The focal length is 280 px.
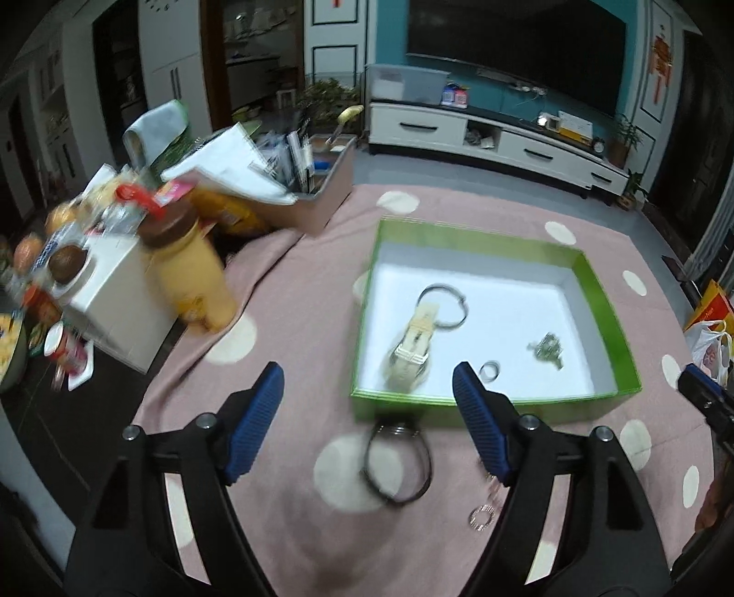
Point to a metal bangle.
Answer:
[443,306]

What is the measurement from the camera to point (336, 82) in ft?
4.764

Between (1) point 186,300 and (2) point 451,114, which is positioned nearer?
(1) point 186,300

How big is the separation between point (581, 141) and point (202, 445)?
2.471 meters

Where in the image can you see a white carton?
(115,303)

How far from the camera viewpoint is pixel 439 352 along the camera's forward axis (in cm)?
27.3

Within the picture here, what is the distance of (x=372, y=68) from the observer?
1.278m

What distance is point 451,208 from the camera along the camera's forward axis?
460 mm

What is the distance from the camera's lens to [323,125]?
1.562m

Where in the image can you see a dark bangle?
(397,464)

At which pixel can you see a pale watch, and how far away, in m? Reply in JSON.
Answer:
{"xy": [411, 352], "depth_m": 0.211}

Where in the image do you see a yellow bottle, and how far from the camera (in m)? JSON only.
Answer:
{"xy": [193, 271], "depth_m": 0.228}

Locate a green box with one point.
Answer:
(610, 322)

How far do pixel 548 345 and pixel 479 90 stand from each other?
1.983m

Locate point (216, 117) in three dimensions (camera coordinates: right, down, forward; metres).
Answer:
(-1.309, -1.510, 1.851)

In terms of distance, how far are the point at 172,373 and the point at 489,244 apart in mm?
375

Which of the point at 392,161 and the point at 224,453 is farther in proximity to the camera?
the point at 392,161

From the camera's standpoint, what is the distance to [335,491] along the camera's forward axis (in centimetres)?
18.3

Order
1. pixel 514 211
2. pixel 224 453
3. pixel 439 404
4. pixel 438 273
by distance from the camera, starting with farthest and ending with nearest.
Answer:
pixel 514 211 > pixel 438 273 > pixel 439 404 > pixel 224 453

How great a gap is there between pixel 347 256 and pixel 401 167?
4.748 ft

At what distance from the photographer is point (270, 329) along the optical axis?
28.8cm

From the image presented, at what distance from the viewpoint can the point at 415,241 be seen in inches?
12.71

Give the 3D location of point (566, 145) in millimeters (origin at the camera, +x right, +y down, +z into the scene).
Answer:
(1332, -970, 1344)
